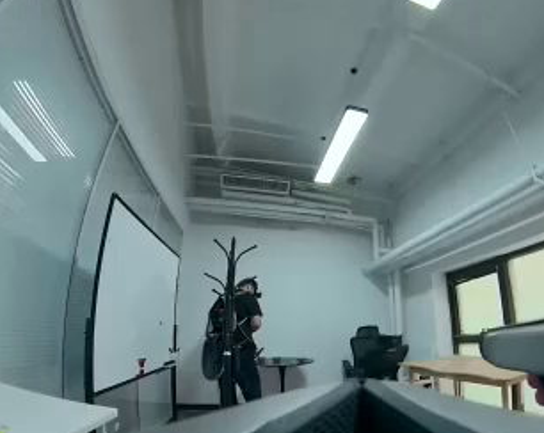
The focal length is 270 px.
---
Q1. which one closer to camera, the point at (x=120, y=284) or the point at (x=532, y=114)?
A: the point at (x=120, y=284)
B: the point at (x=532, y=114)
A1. A

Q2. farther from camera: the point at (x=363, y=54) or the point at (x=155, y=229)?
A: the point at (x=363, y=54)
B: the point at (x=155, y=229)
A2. B

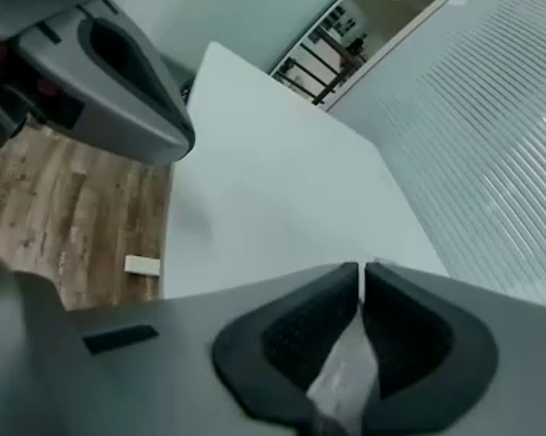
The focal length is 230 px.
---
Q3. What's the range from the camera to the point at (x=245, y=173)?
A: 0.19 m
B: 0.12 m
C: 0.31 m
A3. C

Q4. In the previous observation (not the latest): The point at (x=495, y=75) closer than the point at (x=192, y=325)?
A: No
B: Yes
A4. B

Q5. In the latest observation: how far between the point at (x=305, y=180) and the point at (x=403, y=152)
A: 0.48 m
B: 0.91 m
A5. A

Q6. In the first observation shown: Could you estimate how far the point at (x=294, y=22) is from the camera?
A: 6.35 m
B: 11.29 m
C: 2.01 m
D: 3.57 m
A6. C

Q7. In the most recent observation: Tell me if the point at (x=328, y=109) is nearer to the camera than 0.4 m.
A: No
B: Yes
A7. A

